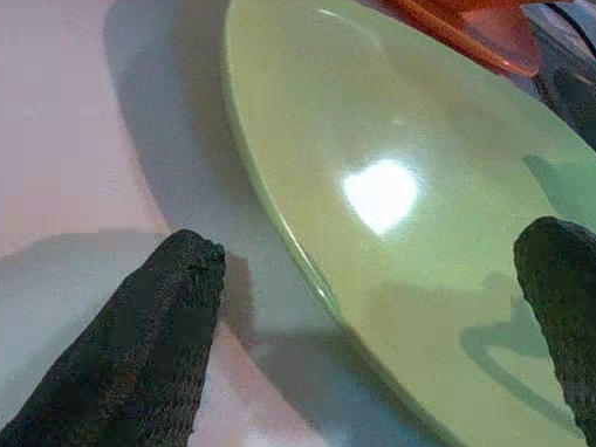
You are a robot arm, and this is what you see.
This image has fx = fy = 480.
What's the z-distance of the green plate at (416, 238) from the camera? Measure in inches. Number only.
6.1

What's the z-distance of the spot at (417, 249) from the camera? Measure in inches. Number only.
5.9

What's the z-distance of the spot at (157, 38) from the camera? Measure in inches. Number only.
5.7

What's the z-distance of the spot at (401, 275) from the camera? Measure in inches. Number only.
5.4

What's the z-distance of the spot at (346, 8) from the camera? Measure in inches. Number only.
7.6

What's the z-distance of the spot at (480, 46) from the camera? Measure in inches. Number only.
11.1

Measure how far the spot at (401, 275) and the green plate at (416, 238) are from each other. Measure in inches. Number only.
0.9

